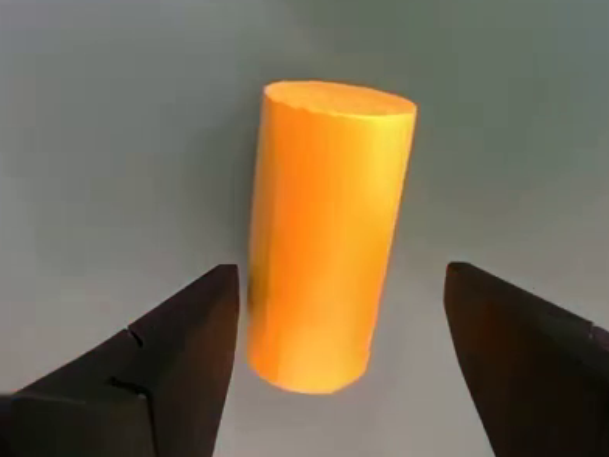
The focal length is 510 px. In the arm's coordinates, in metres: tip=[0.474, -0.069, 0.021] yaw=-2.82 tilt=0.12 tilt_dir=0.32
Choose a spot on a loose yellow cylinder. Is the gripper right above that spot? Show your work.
Loose yellow cylinder: pixel (330, 232)
Where the gripper would land: (355, 294)
Offset right in the picture: about -0.005 m
Offset up in the picture: about 0.019 m
Picture right, in the arm's axes = (cos(yaw), sin(yaw)) = (cos(-2.82), sin(-2.82)) = (-0.949, -0.316)
Picture up, in the arm's axes = (-sin(yaw), cos(yaw)) = (0.316, -0.949)
Move = offset right * picture right + offset up * picture up = -0.005 * (-0.949, -0.316) + 0.019 * (0.316, -0.949) = (0.011, -0.016) m
Target = tip + move = (0.474, -0.069) + (0.011, -0.016) = (0.485, -0.085) m
Distance to move = sqrt(0.011^2 + (-0.016)^2) = 0.019 m
Lined up (within 0.02 m)? 0.019 < 0.02, so yes
